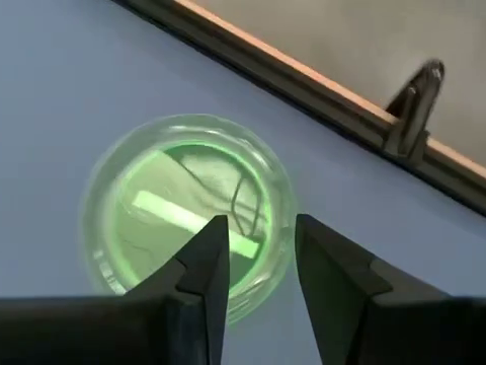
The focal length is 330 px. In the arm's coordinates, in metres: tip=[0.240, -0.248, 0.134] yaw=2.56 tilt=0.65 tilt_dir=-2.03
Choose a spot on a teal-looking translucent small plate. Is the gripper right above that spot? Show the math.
Teal-looking translucent small plate: pixel (191, 170)
Going straight down, the gripper lands at: (259, 259)
Error right in the picture: about -0.052 m
Error up in the picture: about 0.066 m
Picture right, in the arm's axes = (cos(yaw), sin(yaw)) = (cos(2.56), sin(2.56)) = (-0.836, 0.549)
Picture up, in the arm's axes = (-sin(yaw), cos(yaw)) = (-0.549, -0.836)
Move = error right * picture right + error up * picture up = -0.052 * (-0.836, 0.549) + 0.066 * (-0.549, -0.836) = (0.007, -0.084) m
Target = tip + move = (0.240, -0.248) + (0.007, -0.084) = (0.247, -0.332) m
Length of the move = sqrt(0.007^2 + (-0.084)^2) = 0.084 m
Lined up (within 0.02 m)? 0.084 >= 0.02, so no
